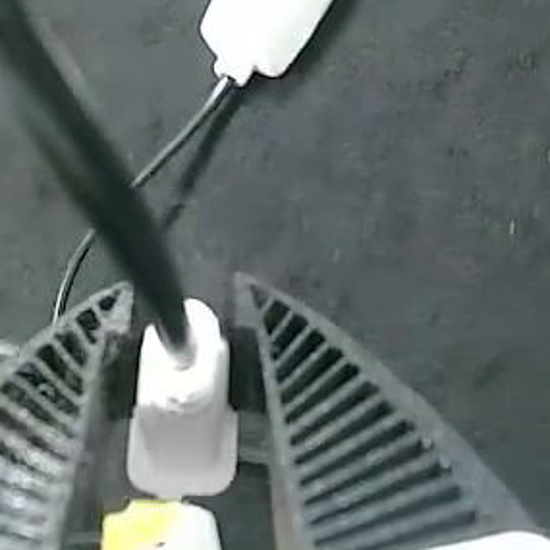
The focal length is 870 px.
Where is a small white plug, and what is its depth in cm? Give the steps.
Position in the image: (180, 427)
Endpoints: (136, 399), (228, 399)
Size in the image = 228 - 136 = 92 px
Physical size ~ 1.3 cm
Distance from the camera = focal length * physical size / size in the image = 870 * 1.3 / 92 = 12.3 cm
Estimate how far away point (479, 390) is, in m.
0.213
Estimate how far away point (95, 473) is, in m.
0.096
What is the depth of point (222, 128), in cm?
28.9
